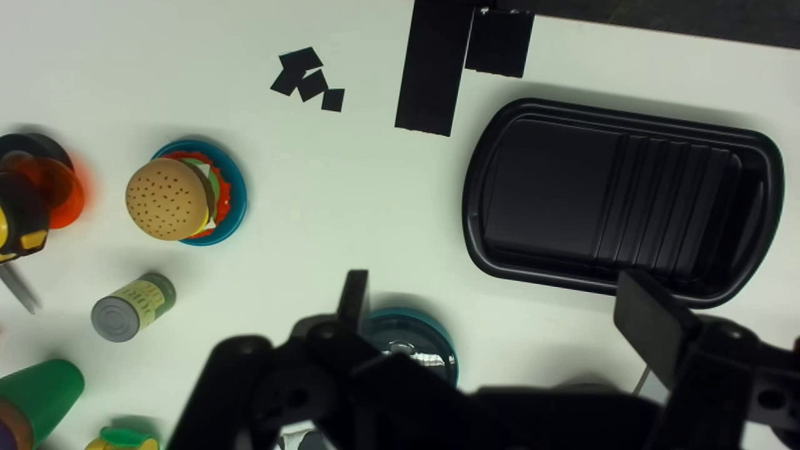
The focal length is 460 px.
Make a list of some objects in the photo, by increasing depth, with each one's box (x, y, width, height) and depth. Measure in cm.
1. toy hamburger: [126, 141, 120, 105], 37.1 cm
2. black yellow power tool: [0, 171, 50, 92], 38.5 cm
3. black tape piece: [466, 9, 68, 69], 38.5 cm
4. black tape piece: [395, 0, 79, 136], 38.6 cm
5. black tape piece: [279, 47, 44, 24], 39.8 cm
6. toy tin can: [91, 272, 85, 70], 39.8 cm
7. black tape piece: [298, 69, 30, 33], 40.2 cm
8. black tape piece: [271, 69, 35, 27], 40.3 cm
9. black tape piece: [321, 89, 23, 23], 40.5 cm
10. black plastic tray: [463, 99, 321, 209], 40.8 cm
11. blue plate: [152, 140, 95, 106], 41.3 cm
12. orange translucent cup: [3, 157, 82, 72], 41.9 cm
13. green cup: [0, 359, 85, 90], 44.1 cm

